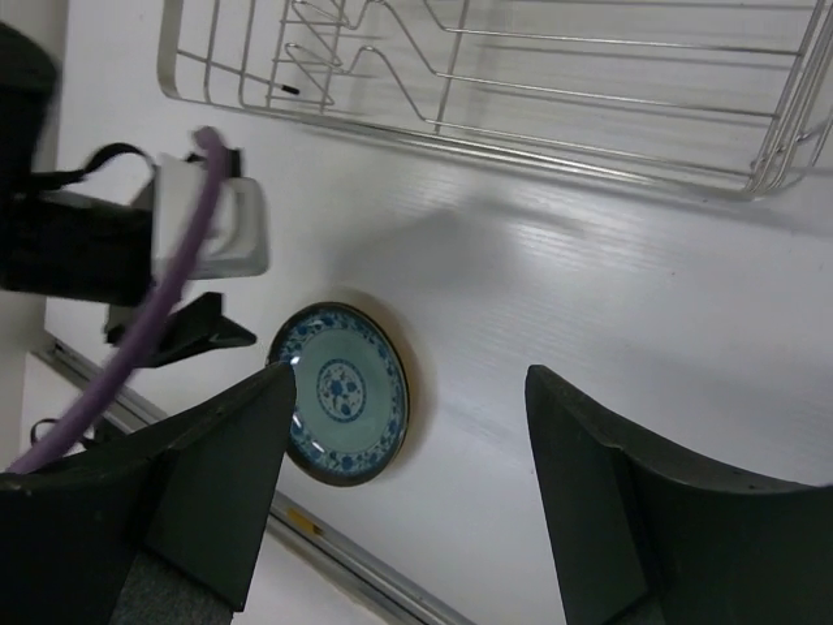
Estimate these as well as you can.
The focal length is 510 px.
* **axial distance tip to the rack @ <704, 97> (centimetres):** 20
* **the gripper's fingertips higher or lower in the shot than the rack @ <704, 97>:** lower
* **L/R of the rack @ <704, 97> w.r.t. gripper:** right
